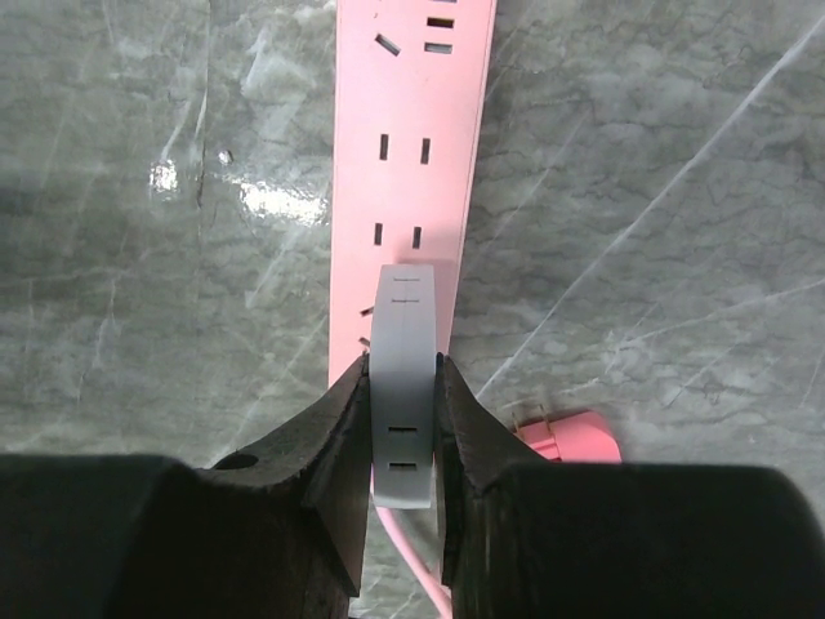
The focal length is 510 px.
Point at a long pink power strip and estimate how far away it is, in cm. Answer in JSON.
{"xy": [414, 57], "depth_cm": 14.3}
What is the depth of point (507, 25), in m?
0.164
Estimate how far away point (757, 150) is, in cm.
18.1
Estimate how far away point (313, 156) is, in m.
0.183
